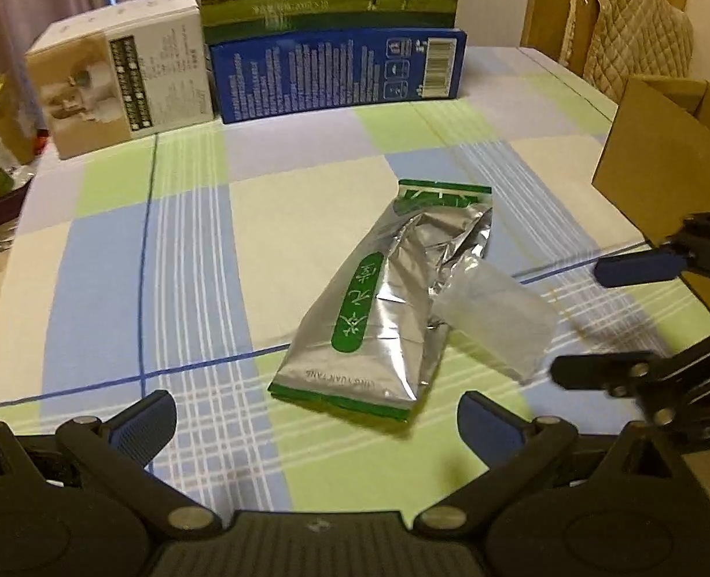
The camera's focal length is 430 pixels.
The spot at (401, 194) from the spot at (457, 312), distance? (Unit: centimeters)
12.5cm
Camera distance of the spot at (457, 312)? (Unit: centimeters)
25.3cm
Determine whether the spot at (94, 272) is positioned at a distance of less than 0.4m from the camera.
yes
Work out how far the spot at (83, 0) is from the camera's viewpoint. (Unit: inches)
36.2in
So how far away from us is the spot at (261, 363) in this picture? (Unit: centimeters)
25.1cm
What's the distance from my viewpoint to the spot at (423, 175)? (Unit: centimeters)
37.7cm
